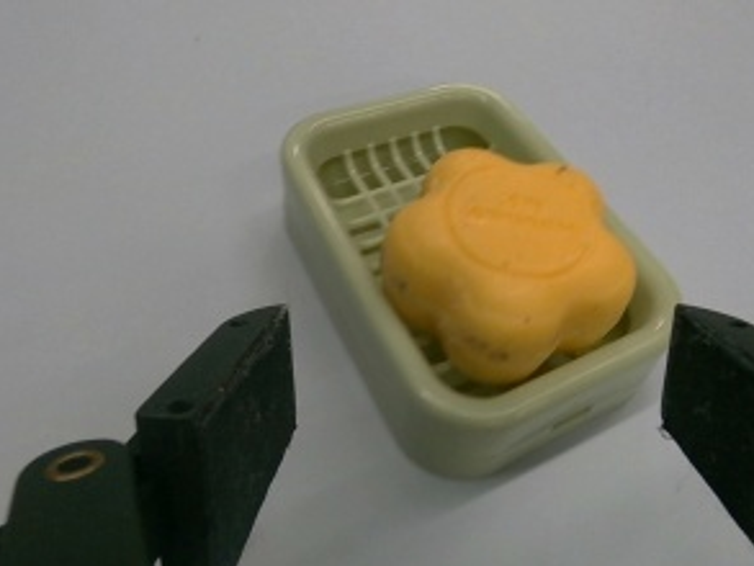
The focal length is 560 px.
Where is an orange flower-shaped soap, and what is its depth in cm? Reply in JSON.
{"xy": [505, 263], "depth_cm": 13.9}
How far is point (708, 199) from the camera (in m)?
0.229
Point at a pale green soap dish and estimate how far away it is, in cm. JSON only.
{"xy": [441, 418], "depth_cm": 13.1}
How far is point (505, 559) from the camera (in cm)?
14.2
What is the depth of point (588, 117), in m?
0.253
